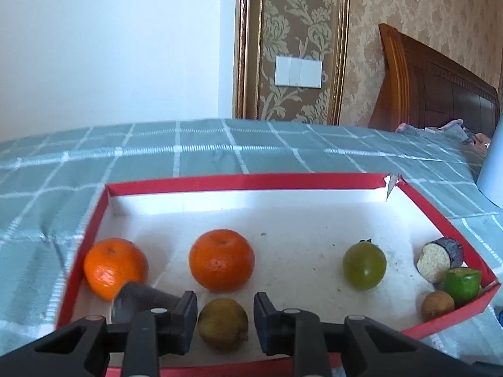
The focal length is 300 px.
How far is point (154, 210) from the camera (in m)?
0.280
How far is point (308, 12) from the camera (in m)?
0.697
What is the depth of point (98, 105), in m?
0.707
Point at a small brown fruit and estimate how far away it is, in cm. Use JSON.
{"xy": [437, 305], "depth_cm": 16.3}
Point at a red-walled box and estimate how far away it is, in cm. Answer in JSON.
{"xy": [243, 181], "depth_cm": 28.7}
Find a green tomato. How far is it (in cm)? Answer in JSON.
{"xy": [364, 265], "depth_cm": 19.6}
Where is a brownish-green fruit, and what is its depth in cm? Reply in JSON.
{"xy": [223, 323], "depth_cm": 15.5}
